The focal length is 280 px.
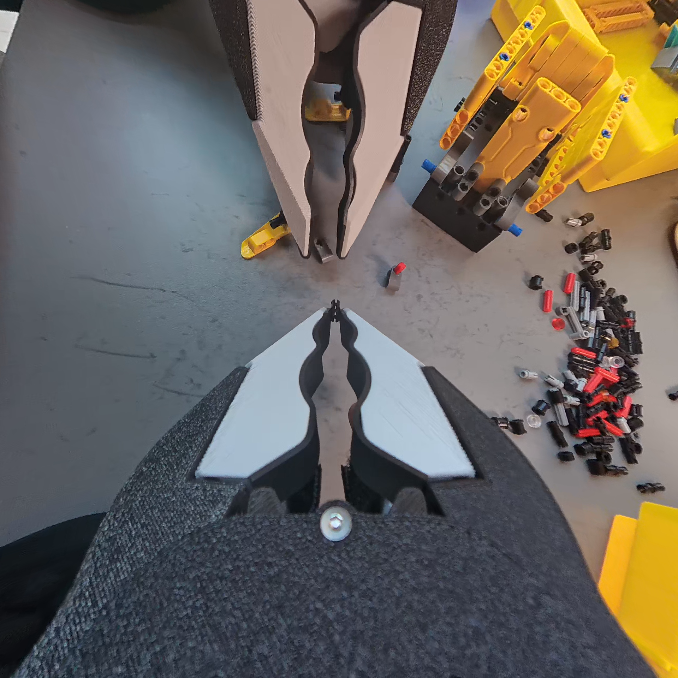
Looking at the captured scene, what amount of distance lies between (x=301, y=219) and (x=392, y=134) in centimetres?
5.7

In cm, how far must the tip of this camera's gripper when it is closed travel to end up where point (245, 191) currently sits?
10.1

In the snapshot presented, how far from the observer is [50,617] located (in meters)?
0.106

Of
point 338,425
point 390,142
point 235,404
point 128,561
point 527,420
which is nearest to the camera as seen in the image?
point 128,561

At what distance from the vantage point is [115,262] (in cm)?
15.6

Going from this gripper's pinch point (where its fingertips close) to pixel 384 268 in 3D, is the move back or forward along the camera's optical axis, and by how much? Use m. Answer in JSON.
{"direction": "forward", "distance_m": 0.033}

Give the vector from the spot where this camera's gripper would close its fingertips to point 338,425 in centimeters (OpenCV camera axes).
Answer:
(0.0, 6.3, 0.7)

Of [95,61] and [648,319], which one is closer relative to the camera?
[95,61]

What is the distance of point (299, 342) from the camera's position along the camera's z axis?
0.107 m

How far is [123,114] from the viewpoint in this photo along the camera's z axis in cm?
17.5

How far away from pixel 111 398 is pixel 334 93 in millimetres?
241

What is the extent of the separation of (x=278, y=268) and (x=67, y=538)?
0.155m

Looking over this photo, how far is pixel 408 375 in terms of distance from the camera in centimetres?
9.2

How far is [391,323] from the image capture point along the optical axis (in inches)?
7.02

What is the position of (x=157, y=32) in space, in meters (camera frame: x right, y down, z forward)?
(-0.122, -0.206, 0.191)

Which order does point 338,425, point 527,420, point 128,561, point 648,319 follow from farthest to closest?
point 648,319 → point 527,420 → point 338,425 → point 128,561

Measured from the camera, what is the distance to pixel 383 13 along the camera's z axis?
0.360ft

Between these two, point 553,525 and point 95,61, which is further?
point 95,61

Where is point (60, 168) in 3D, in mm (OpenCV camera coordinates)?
(-158, -96, 161)

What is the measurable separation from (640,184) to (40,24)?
1.494 ft

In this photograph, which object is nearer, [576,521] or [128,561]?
[128,561]

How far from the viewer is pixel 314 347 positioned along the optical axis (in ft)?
0.341

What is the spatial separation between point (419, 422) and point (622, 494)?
20.6 centimetres

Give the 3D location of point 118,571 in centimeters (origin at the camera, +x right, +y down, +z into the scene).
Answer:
(-3.8, 4.0, 4.9)

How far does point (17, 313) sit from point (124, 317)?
0.157 feet

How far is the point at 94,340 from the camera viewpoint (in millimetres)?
146

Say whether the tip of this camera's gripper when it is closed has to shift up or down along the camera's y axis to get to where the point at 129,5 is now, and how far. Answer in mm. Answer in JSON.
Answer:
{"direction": "up", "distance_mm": 204}
